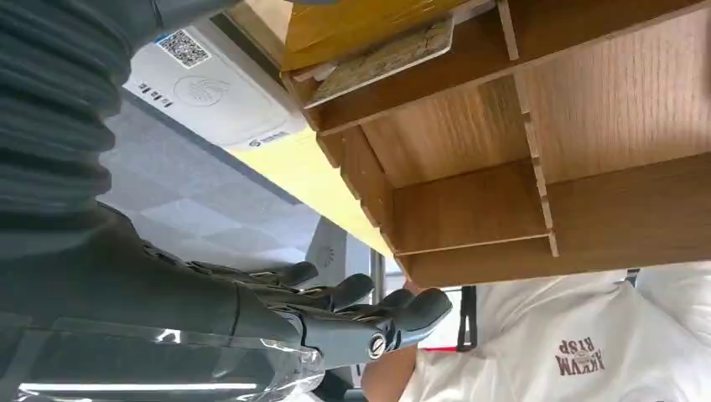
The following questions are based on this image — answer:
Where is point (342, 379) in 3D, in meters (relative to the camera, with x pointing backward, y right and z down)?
(-1.254, -0.047, 0.613)

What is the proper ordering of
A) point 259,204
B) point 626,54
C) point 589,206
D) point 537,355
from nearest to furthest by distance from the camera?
point 626,54 < point 589,206 < point 537,355 < point 259,204

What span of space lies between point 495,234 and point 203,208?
8.674 feet

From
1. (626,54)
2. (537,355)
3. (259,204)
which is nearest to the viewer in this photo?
(626,54)

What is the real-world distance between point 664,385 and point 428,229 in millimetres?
711

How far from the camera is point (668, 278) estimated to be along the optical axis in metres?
0.758

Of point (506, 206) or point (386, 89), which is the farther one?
point (506, 206)

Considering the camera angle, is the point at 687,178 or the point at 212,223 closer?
the point at 687,178

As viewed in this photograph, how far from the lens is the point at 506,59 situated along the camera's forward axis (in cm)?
15.3

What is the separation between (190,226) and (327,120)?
10.000 feet

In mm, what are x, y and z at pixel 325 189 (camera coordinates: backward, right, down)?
(-429, -36, -16)

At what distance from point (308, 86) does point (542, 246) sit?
0.572 ft

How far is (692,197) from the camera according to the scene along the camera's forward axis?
20.2 cm

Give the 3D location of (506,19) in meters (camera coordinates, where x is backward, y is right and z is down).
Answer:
(-0.140, 0.059, -0.072)

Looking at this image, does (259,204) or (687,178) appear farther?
(259,204)

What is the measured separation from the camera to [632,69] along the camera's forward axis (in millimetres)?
183

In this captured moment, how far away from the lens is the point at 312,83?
194mm

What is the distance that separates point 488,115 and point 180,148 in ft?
6.339

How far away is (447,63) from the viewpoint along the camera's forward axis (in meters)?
0.170

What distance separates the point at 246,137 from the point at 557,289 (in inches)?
27.25

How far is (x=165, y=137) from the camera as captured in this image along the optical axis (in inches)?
70.15

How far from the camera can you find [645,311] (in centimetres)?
70.7

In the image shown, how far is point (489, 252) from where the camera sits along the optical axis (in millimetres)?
246
